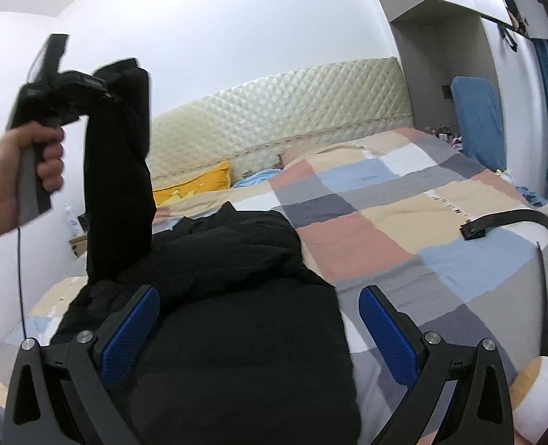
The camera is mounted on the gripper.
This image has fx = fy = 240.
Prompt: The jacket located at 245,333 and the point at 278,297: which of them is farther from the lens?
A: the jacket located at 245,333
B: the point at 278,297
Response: B

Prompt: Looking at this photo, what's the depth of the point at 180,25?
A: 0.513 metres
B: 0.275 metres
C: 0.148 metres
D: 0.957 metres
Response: D

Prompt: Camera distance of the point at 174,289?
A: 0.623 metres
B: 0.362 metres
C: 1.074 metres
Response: B

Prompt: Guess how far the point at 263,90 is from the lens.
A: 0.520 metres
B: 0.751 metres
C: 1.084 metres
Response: C

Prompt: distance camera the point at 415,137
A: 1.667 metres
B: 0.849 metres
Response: B

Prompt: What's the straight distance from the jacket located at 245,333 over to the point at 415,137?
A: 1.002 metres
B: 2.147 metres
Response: A

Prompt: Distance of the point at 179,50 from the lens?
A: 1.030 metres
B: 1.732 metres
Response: A

